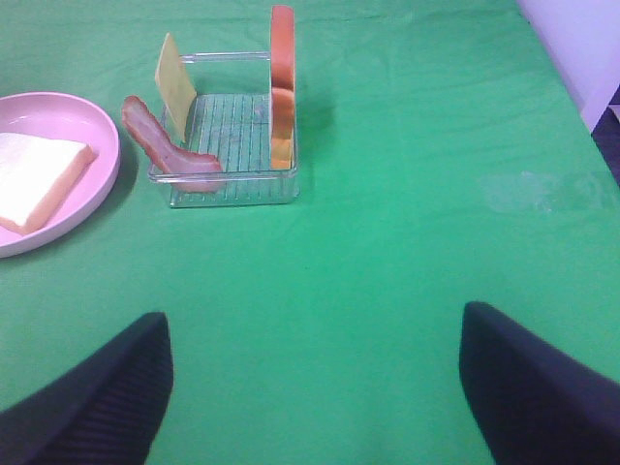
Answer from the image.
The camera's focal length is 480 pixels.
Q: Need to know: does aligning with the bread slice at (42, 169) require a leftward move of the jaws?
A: yes
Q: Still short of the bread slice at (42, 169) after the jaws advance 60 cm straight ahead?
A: no
